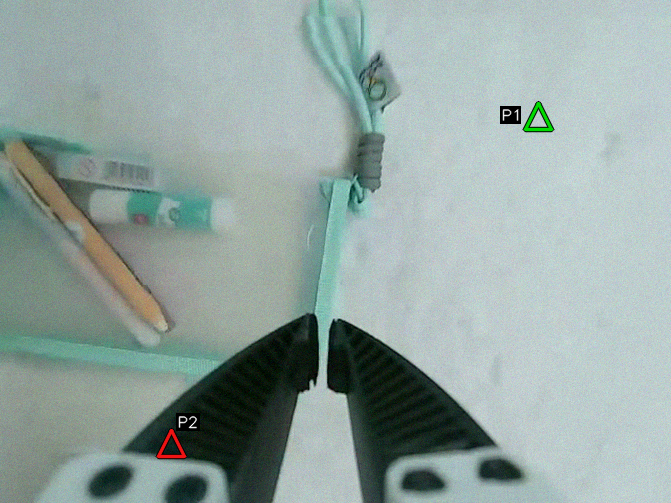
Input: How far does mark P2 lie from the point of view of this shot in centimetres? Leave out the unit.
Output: 8.3
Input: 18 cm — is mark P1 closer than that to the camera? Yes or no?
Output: no
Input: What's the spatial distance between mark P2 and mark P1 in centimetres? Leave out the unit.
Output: 30.8
